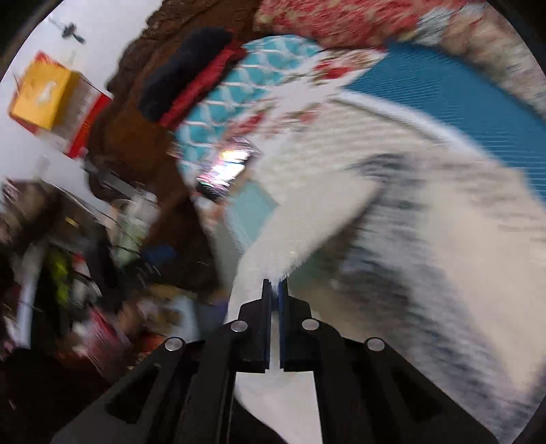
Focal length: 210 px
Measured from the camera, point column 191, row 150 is 62.1 centimetres away.
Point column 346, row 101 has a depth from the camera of 38.1 centimetres.
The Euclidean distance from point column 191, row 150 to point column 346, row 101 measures 50.0 centimetres.
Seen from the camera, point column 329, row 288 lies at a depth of 24.6 centimetres.
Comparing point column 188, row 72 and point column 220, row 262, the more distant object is point column 188, row 72.
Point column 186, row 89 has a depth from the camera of 52.5 centimetres.
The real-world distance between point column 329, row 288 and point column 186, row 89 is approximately 70.7 centimetres.
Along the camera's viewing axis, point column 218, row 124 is 60.9 centimetres out.
